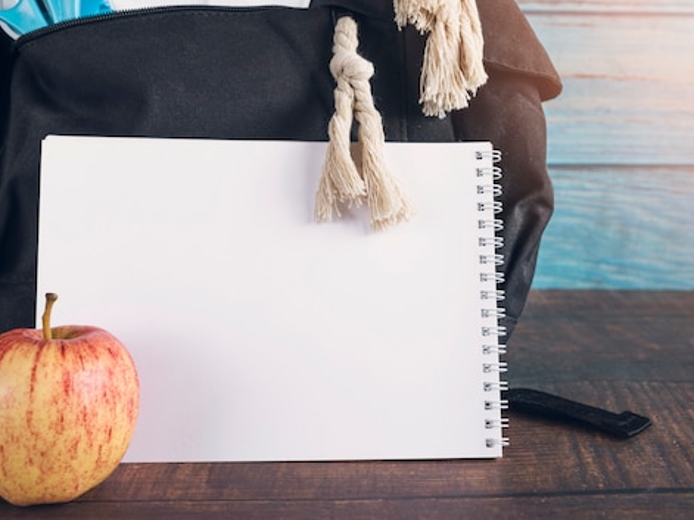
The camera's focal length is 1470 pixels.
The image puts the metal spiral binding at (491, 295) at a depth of 688 millimeters.
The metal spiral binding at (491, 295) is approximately 10 millimeters in width.
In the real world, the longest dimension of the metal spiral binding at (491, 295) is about 137 millimeters.
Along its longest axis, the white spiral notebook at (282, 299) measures 221 millimeters.
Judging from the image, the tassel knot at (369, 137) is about 98 millimeters long.
